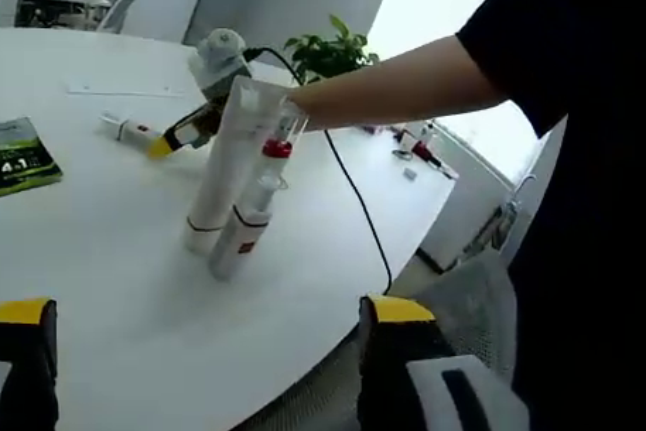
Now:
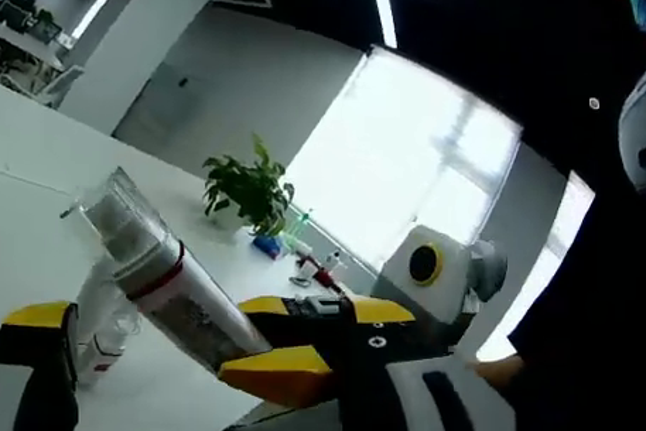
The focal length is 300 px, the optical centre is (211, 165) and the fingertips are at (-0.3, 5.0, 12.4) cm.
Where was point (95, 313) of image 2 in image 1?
[230, 179]
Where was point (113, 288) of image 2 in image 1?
[247, 142]
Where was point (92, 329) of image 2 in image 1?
[228, 202]
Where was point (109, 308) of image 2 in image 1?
[245, 170]
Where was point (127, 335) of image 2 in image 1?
[274, 193]
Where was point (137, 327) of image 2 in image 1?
[283, 180]
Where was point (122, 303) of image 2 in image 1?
[259, 159]
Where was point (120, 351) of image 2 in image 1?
[266, 218]
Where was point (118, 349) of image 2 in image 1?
[263, 217]
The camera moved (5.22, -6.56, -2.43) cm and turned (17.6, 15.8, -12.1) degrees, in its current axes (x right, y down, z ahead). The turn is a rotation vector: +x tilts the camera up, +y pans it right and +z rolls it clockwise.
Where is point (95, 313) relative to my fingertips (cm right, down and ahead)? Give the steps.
Same point in image 1: (230, 179)
Lens distortion: too large to triangulate
Depth by eye: about 26.3 cm
Right of the camera: about -11.8 cm
Down from the camera: about 15.1 cm
From the fingertips = (right, down, depth) - fingertips = (-11.8, 15.1, 26.3) - (-0.3, 5.0, 12.4) = (-11.5, 10.1, 13.9) cm
Between the fingers? no
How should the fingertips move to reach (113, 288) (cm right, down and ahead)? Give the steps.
Same point in image 1: (247, 142)
Lens distortion: too large to triangulate
Depth by eye: about 26.4 cm
Right of the camera: about -9.5 cm
Down from the camera: about 12.0 cm
From the fingertips = (right, down, depth) - fingertips = (-9.5, 12.0, 26.4) - (-0.3, 5.0, 12.4) = (-9.2, 7.0, 14.0) cm
Between the fingers? no
